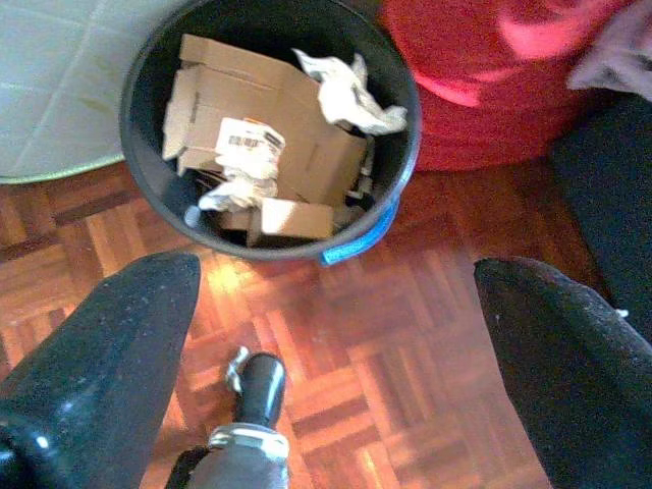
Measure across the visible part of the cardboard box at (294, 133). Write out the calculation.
Actual span ≈ 22.7 cm
Edges: (173, 93), (361, 156)
Span in the image = √((361 − 173)² + (156 − 93)²) = 198 px
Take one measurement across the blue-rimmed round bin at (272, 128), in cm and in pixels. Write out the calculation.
Actual span ≈ 30.1 cm
Edges: (120, 118), (419, 138)
Span in the image = √((419 − 120)² + (138 − 118)²) = 300 px
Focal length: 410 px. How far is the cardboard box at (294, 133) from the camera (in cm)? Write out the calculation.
Depth = focal length × actual span / span in the image = 410 × 22.7 / 198 = 47.0 cm
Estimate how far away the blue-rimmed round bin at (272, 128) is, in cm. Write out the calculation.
Depth = focal length × actual span / span in the image = 410 × 30.1 / 300 = 41.1 cm
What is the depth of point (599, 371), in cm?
6.3
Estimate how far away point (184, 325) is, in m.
0.093
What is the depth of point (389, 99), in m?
0.435
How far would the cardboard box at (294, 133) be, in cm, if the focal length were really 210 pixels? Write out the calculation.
Depth = focal length × actual span / span in the image = 210 × 22.7 / 198 = 24.1 cm
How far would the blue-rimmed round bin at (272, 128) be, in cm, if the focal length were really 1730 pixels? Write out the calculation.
Depth = focal length × actual span / span in the image = 1730 × 30.1 / 300 = 173.6 cm
